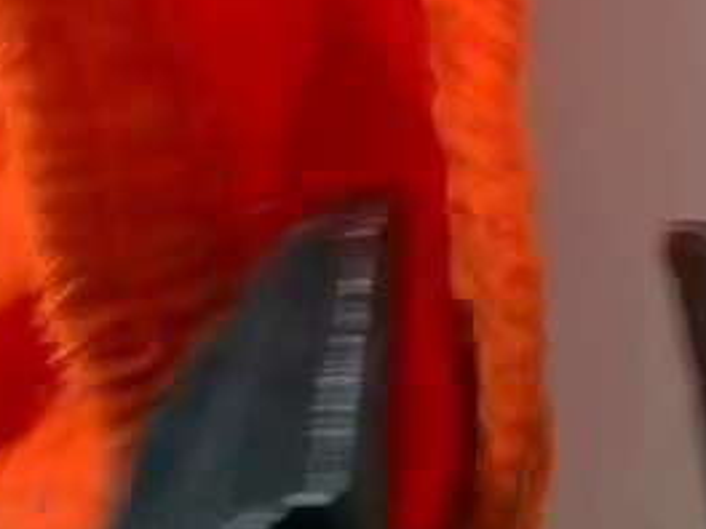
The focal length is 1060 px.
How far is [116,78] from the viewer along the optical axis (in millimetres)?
95

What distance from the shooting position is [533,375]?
8.0 centimetres

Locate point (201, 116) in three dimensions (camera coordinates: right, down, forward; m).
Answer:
(-0.014, -0.014, 0.099)

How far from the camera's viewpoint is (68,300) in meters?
0.10

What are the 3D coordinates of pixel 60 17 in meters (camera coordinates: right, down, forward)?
(-0.025, -0.022, 0.093)

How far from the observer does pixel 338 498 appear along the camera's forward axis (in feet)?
0.20

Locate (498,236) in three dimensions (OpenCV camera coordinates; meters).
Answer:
(0.011, -0.002, 0.079)

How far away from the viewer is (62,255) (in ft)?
0.31

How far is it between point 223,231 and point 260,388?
0.04 metres

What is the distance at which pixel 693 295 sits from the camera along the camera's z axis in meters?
0.09

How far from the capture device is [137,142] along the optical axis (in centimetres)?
9.5

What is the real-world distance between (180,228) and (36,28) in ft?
0.07

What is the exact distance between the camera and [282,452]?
63 millimetres

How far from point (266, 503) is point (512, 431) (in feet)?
0.09

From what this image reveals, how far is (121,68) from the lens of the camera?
0.312ft
